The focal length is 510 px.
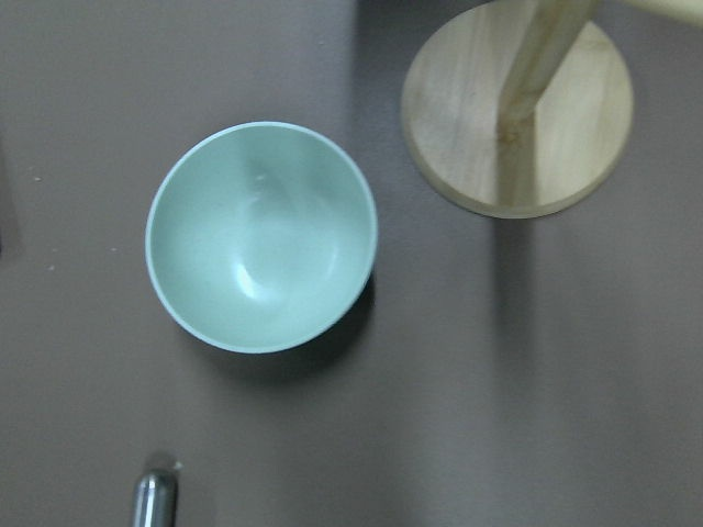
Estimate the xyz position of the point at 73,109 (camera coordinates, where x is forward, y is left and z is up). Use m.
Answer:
(0.375, 0.207, 0.113)

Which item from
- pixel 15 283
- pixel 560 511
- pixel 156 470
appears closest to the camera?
pixel 560 511

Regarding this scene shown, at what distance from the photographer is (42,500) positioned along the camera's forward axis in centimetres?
33.9

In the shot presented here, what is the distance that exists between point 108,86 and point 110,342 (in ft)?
0.615

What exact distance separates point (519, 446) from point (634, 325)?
0.105 metres

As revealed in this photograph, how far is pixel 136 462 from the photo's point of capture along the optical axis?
0.336 meters

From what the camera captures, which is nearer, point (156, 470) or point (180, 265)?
point (180, 265)

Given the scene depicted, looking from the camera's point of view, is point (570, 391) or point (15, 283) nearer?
point (570, 391)

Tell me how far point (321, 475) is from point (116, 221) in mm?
224

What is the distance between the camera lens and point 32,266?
362 millimetres

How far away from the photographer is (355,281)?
0.293 meters

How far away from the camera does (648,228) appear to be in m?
0.325

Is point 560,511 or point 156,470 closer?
point 560,511

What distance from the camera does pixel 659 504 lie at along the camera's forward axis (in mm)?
304

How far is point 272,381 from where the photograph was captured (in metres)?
0.335

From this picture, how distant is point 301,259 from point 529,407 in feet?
0.569

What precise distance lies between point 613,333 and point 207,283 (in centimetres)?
25.8

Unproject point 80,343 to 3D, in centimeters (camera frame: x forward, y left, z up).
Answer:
(35.1, 18.8, -5.6)

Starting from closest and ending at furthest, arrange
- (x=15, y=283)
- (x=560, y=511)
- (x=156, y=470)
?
(x=560, y=511) → (x=156, y=470) → (x=15, y=283)

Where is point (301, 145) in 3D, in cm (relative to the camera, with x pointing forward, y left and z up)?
(30.6, 3.1, 7.0)

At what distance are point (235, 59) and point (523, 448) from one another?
0.329 metres

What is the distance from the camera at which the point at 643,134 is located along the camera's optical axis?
334mm

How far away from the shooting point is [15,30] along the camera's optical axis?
38.9cm
